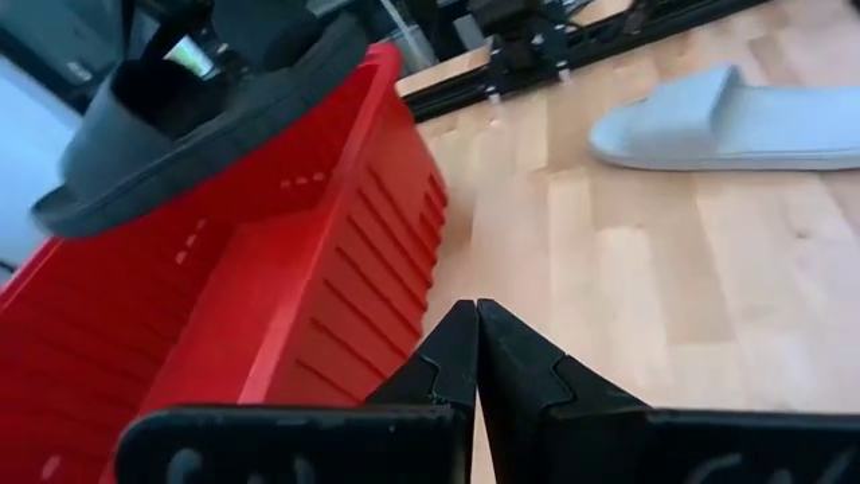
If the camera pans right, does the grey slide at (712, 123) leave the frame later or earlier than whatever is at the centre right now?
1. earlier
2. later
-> 2
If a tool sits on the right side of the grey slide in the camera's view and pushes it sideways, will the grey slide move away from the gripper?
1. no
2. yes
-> 1
